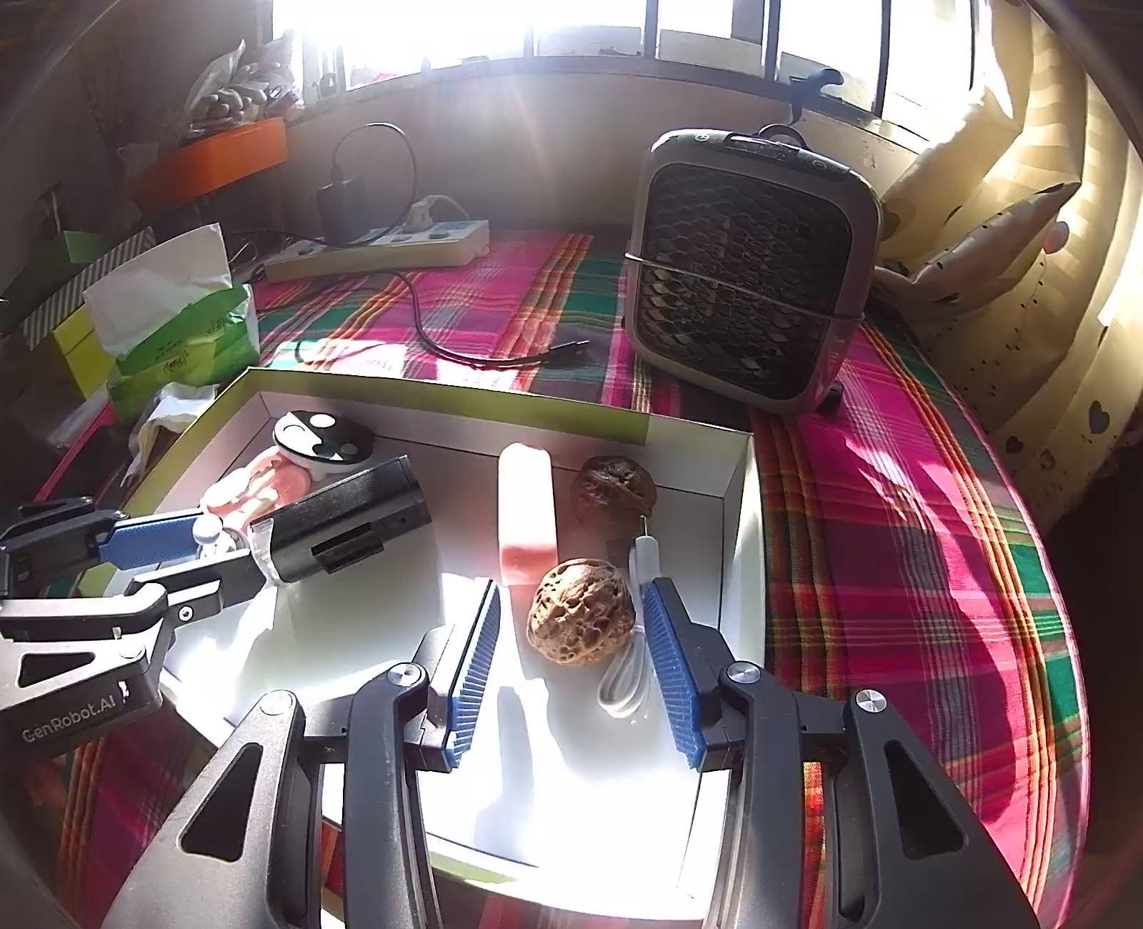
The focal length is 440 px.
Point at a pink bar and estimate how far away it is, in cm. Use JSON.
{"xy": [527, 515], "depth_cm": 13.7}
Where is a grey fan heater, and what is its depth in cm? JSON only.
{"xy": [751, 265], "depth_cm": 16.3}
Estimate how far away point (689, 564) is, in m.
0.151
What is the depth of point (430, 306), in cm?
29.3
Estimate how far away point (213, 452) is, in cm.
16.7
